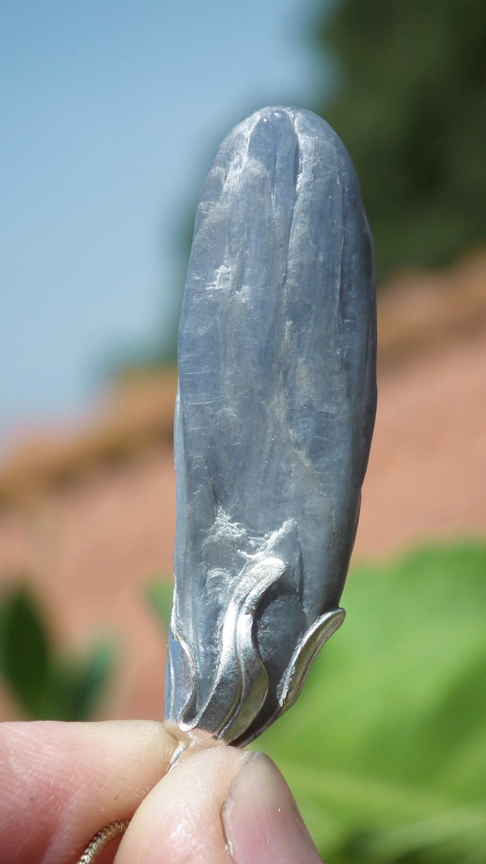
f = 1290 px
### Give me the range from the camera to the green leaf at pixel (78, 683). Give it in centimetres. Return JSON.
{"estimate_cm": 66.1}

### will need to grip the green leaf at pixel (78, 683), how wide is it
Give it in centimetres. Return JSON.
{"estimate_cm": 3.0}

